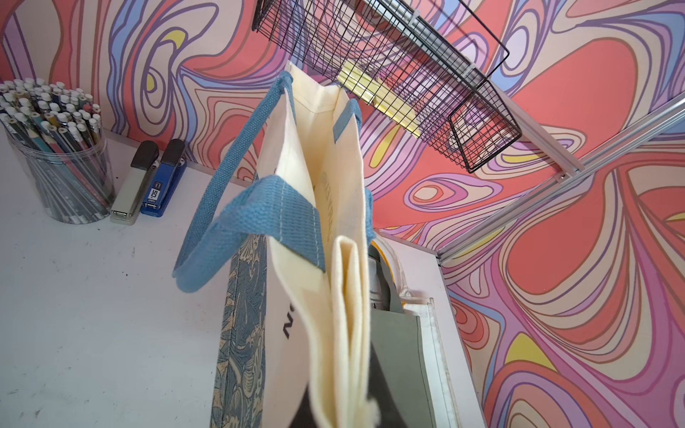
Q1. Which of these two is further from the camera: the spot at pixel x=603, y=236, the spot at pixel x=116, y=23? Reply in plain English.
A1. For the spot at pixel x=603, y=236 versus the spot at pixel x=116, y=23, the deeper object is the spot at pixel x=603, y=236.

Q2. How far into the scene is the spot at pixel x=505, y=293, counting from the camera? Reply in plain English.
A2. The distance from the camera to the spot at pixel x=505, y=293 is 0.701 metres.

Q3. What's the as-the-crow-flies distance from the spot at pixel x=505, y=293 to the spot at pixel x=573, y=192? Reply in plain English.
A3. The spot at pixel x=573, y=192 lies at a distance from the spot at pixel x=505, y=293 of about 0.312 metres.

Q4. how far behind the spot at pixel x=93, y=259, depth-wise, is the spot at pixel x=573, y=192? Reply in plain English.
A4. Subtracting the depth of the spot at pixel x=93, y=259 from that of the spot at pixel x=573, y=192 gives 0.260 metres.

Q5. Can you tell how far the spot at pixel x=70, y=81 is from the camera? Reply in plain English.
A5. The spot at pixel x=70, y=81 lies at roughly 0.439 metres from the camera.

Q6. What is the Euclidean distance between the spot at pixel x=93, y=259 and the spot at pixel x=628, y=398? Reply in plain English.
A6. As the crow flies, the spot at pixel x=93, y=259 to the spot at pixel x=628, y=398 is 0.974 metres.

